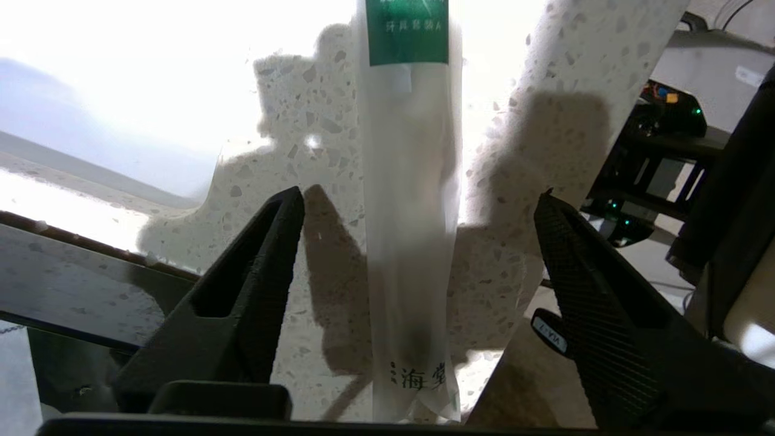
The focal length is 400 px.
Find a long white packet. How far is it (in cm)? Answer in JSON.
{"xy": [407, 34], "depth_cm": 10.9}
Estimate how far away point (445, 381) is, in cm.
14.3
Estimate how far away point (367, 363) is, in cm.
15.9
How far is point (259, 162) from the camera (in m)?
0.133
